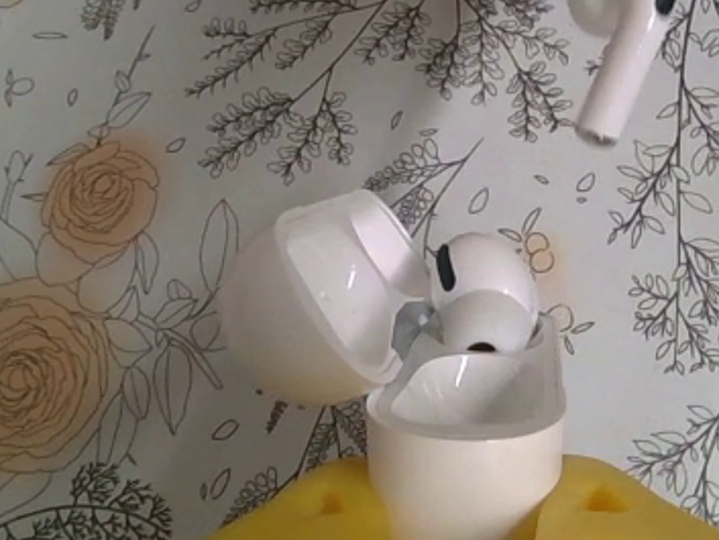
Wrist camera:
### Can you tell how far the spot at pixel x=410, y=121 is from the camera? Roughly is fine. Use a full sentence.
The range from the camera to the spot at pixel x=410, y=121 is 18 cm.

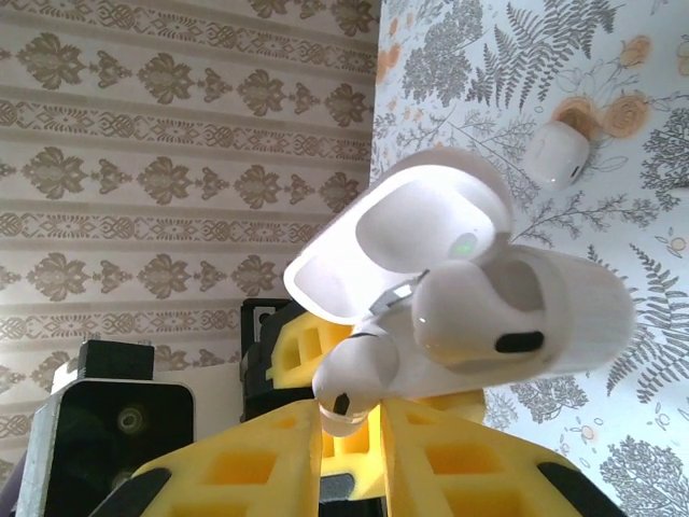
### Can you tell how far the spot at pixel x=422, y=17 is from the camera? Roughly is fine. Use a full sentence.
The range from the camera to the spot at pixel x=422, y=17 is 50 cm.

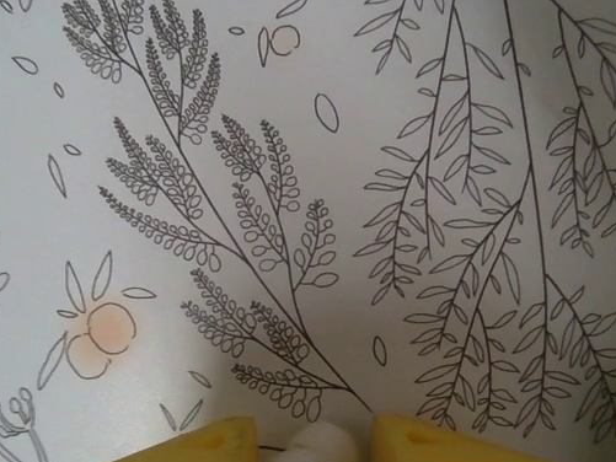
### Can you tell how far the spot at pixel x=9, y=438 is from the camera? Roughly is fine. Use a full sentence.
The range from the camera to the spot at pixel x=9, y=438 is 10 cm.

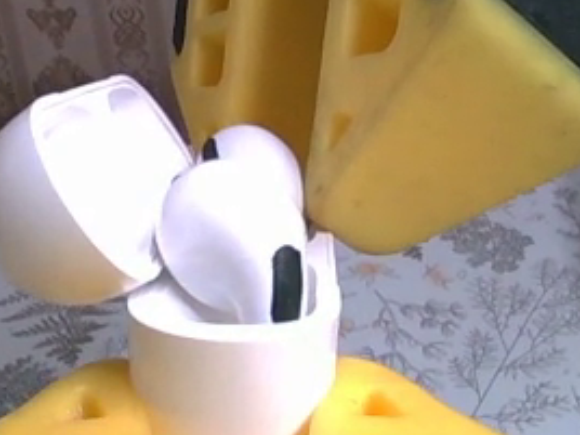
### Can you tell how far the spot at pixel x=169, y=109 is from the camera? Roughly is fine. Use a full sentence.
The range from the camera to the spot at pixel x=169, y=109 is 77 cm.

